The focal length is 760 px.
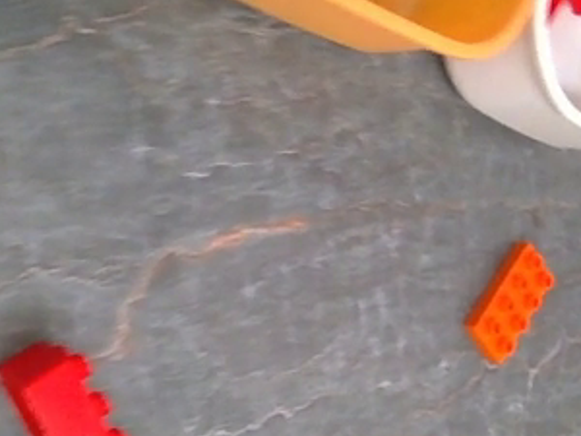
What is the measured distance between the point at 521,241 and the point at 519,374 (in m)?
0.079

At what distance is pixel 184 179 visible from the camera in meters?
0.306

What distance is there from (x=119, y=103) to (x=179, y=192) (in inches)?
1.70

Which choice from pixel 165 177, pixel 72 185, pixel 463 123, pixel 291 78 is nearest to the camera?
pixel 72 185

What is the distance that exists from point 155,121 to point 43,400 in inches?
4.57

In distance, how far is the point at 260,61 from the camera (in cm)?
32.9

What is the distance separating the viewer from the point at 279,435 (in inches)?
13.47

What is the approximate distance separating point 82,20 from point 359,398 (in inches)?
8.53

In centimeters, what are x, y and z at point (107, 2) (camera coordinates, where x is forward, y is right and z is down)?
(28.3, -6.9, -8.1)

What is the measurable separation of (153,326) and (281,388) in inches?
2.90

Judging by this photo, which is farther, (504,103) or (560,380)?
(560,380)

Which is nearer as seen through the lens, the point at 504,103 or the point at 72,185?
the point at 72,185

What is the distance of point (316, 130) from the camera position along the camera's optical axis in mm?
349

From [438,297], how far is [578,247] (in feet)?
0.427

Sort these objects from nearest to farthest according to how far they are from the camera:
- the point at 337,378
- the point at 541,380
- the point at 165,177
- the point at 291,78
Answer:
the point at 165,177
the point at 291,78
the point at 337,378
the point at 541,380

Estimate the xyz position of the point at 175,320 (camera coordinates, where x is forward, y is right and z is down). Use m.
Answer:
(0.306, -0.047, 0.042)

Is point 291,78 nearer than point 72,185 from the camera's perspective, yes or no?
No

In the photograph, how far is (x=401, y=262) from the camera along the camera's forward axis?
38.8 cm

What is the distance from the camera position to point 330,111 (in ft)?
1.161

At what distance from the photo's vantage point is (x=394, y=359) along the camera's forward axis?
0.387 m

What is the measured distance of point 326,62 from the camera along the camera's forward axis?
35.2 centimetres

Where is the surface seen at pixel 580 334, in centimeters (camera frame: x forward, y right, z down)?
(49.1, 18.1, 7.3)

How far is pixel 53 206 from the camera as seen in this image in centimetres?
27.2
